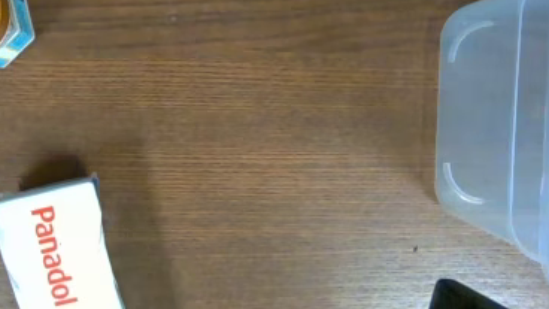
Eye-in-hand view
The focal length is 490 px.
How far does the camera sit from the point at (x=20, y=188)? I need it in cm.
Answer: 23.7 cm
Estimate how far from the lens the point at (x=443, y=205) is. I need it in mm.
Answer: 285 mm
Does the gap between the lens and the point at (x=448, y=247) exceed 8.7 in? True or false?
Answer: True
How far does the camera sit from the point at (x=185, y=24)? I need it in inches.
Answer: 9.7 in
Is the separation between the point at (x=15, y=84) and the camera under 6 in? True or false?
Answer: False
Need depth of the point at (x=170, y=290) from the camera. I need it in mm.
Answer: 260 mm
